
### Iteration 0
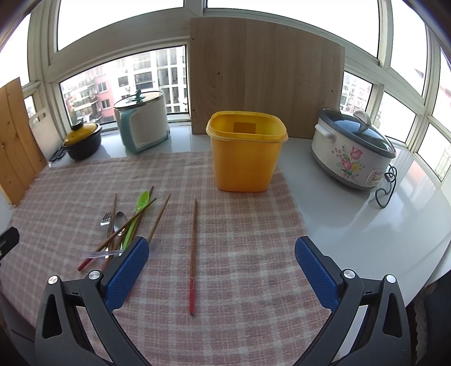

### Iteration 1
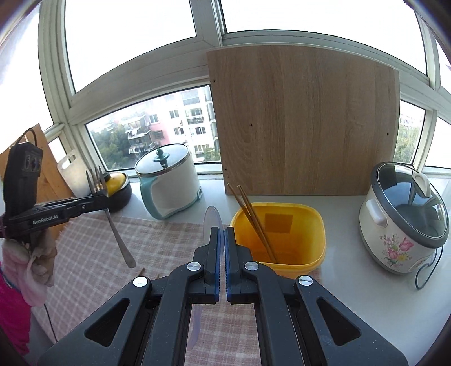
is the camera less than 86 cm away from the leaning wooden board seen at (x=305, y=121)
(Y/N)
Y
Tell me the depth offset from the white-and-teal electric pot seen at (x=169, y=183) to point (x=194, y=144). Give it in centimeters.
18 cm
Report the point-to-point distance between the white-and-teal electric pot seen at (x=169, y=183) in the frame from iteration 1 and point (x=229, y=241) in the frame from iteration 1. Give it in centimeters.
36 cm
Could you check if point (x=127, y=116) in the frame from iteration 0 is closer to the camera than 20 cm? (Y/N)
N
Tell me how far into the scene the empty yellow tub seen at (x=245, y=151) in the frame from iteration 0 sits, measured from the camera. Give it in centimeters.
29 cm
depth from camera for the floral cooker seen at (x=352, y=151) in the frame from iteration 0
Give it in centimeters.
32 cm
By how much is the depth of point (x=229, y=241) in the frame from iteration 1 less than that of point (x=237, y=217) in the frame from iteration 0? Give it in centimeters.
22 cm
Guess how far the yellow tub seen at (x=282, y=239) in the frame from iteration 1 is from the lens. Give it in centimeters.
32 cm
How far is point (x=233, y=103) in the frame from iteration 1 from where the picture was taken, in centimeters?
38 cm
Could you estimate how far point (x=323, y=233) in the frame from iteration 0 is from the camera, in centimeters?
29 cm
